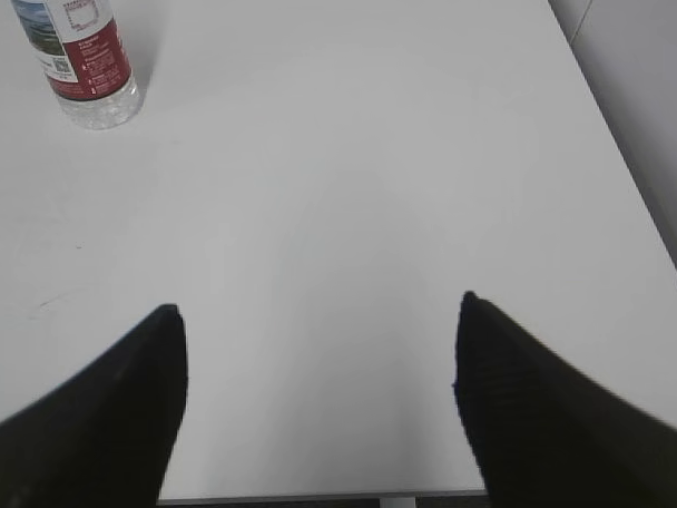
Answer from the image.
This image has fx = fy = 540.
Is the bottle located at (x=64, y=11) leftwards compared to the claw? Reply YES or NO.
YES
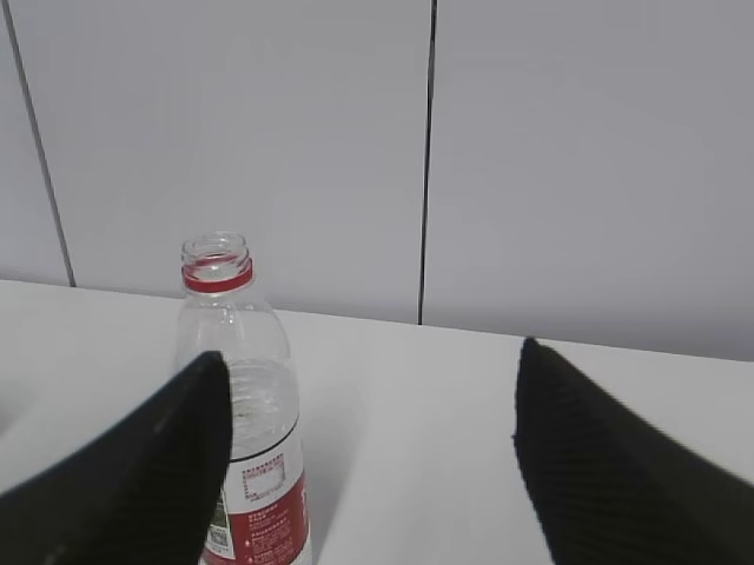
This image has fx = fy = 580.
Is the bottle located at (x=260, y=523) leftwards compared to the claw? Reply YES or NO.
YES
